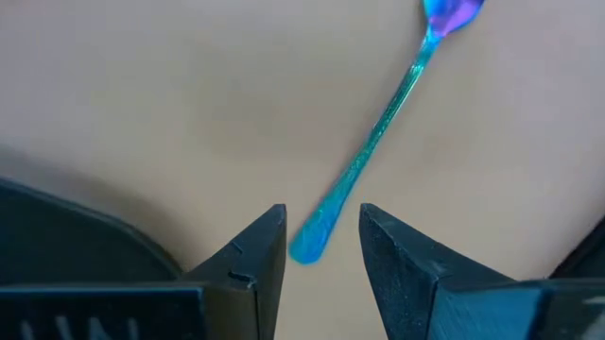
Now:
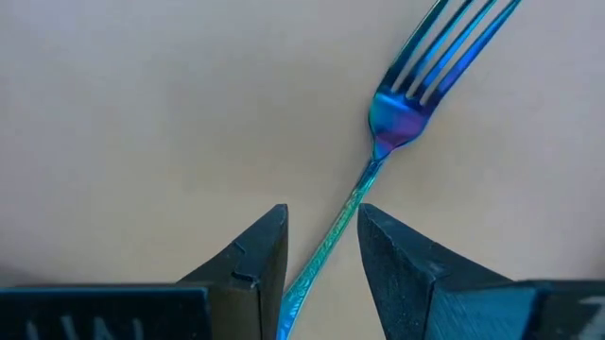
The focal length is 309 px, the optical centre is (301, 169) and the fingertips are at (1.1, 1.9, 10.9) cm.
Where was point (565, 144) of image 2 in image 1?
out of view
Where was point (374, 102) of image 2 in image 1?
out of view
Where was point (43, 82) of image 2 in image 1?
out of view
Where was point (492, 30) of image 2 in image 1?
out of view
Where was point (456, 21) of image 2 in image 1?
out of view
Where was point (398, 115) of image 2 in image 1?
[453, 0]
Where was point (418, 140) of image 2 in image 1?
[470, 27]
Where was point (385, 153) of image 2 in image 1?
[438, 38]
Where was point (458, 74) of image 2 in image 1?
out of view
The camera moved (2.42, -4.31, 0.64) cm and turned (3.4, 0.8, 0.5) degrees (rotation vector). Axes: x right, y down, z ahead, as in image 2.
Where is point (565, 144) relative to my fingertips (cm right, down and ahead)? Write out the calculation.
Same point in image 1: out of view, so can't triangulate
Depth by eye ≈ 13.6 cm
Right of the camera ≈ 11.8 cm
Down from the camera ≈ -1.1 cm
From the fingertips = (right, down, depth) − fingertips = (11.8, -1.1, 13.6) − (1.1, 1.9, 10.9) = (10.7, -3.0, 2.7) cm
Between the fingers? no
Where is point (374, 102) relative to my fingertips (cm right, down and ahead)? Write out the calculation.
Same point in image 1: out of view, so can't triangulate
Depth by eye ≈ 12.9 cm
Right of the camera = (x − centre x) × depth / focal length = (374 − 301) × 12.9 / 309 = 3.0 cm
Down from the camera = (y − centre y) × depth / focal length = (102 − 169) × 12.9 / 309 = -2.8 cm
From the fingertips = (right, down, depth) − fingertips = (3.0, -2.8, 12.9) − (1.1, 1.9, 10.9) = (1.9, -4.7, 2.0) cm
Between the fingers? no
